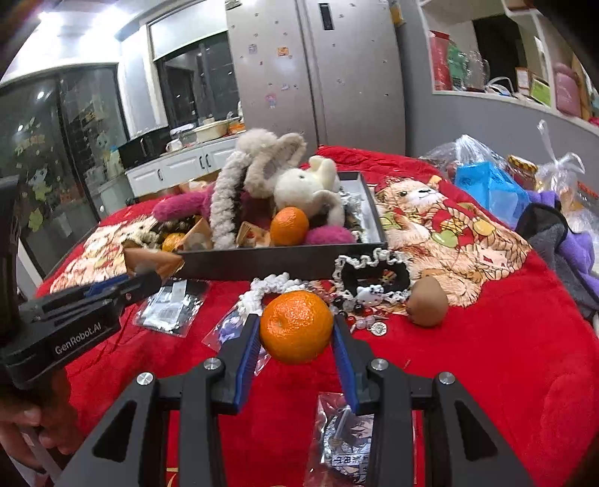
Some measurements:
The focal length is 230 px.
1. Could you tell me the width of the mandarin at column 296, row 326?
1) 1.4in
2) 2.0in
1)
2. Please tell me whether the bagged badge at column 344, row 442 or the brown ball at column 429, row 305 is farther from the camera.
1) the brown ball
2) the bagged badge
1)
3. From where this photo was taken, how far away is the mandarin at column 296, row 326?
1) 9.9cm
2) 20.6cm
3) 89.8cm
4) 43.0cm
1)
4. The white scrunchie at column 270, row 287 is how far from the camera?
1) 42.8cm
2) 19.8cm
2)
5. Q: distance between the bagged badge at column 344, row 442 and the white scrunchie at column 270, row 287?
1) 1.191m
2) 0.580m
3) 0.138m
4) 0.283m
3)
